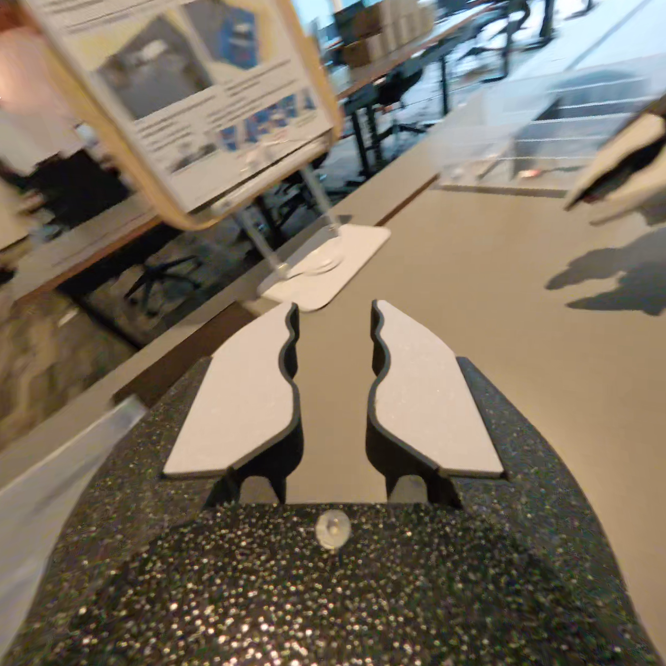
Prompt: what depth is the spot at pixel (16, 322) at
(Unit: meters) Use a full sentence.
Response: The camera is separated from the spot at pixel (16, 322) by 3.06 m.

Prompt: How far off is the spot at pixel (583, 31) from whoever took this picture (meters)? Use a full sentence.
Response: The spot at pixel (583, 31) sits 0.98 m from the camera.

Prompt: Give the depth of the spot at pixel (503, 329) relative to the camera. (Unit: meters) Use a full sentence.
Response: The depth at the spot at pixel (503, 329) is 0.33 m.

Prompt: Let me know the depth of the spot at pixel (46, 415). (Unit: meters) Use a full sentence.
Response: The range from the camera to the spot at pixel (46, 415) is 1.84 m.

Prompt: Is it the spot at pixel (141, 332) or the spot at pixel (400, 135) that's closer to the camera? Use a full sentence.
Response: Between the spot at pixel (400, 135) and the spot at pixel (141, 332), the nearer to the camera turns out to be the spot at pixel (141, 332).

Prompt: Distance of the spot at pixel (335, 22) from the lens (meters)? Use a full sentence.
Response: Measured from the camera, the spot at pixel (335, 22) is 2.33 m away.

